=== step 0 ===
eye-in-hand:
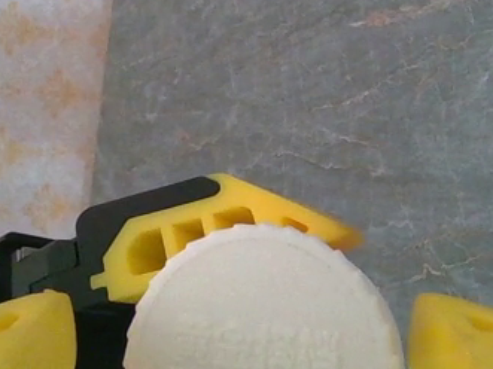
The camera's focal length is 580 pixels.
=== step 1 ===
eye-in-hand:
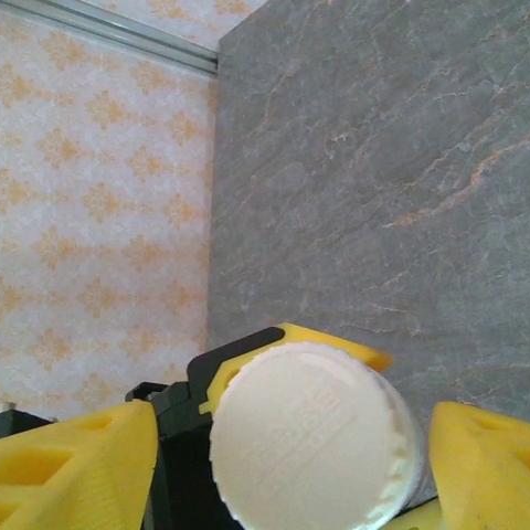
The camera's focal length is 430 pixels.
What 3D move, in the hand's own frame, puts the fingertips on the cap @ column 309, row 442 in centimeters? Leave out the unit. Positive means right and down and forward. (+0.4, +0.5, -0.1)
